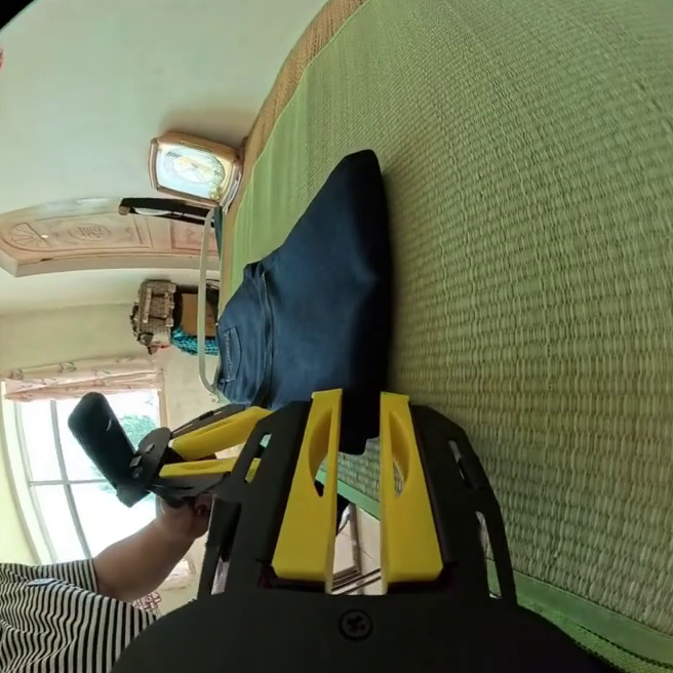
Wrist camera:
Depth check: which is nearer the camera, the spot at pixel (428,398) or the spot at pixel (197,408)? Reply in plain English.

The spot at pixel (428,398).

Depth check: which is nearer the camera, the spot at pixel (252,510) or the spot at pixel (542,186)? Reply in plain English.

The spot at pixel (252,510).

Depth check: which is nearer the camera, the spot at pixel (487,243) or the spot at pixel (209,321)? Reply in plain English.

The spot at pixel (487,243).

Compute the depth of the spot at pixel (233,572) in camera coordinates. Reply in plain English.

I'd say 0.048 meters.

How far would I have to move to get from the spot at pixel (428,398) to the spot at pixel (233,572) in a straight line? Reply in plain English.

They're about 0.137 meters apart.

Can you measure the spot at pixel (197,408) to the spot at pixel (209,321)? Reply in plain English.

Roughly 1.174 meters in a straight line.

